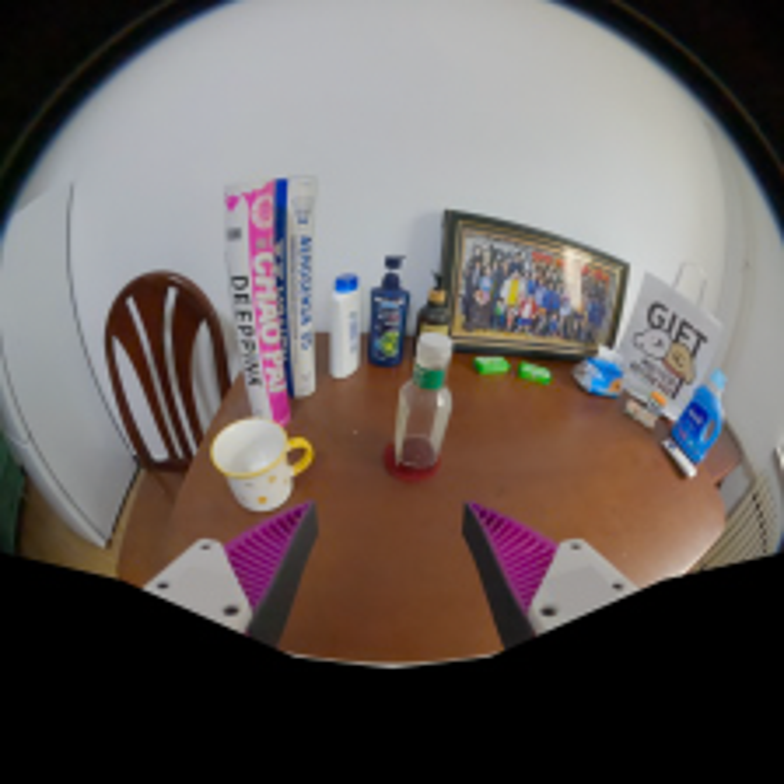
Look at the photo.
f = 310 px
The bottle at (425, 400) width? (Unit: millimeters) About 59 mm.
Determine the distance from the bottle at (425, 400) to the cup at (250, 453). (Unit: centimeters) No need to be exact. About 25 cm.
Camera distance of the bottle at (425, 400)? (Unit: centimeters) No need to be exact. About 36 cm.
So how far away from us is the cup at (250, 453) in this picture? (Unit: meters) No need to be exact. About 0.39 m.
